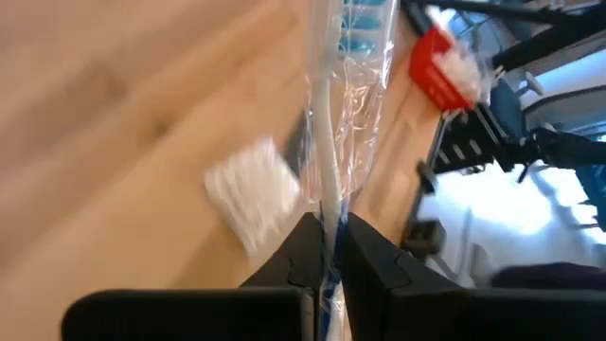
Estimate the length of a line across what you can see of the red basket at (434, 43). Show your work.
Physical size ≈ 15.2 cm
Edge pixels: (423, 36), (448, 109)
Size in the image = √((448 − 423)² + (109 − 36)²) = 77 px
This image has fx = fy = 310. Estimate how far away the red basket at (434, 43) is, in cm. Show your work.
Depth = focal length × physical size / size in the image = 310 × 15.2 / 77 = 61.2 cm
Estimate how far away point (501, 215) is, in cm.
280.9
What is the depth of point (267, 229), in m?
0.31
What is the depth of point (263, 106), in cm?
36.2
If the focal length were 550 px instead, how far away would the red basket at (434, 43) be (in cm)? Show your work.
Depth = focal length × physical size / size in the image = 550 × 15.2 / 77 = 108.6 cm
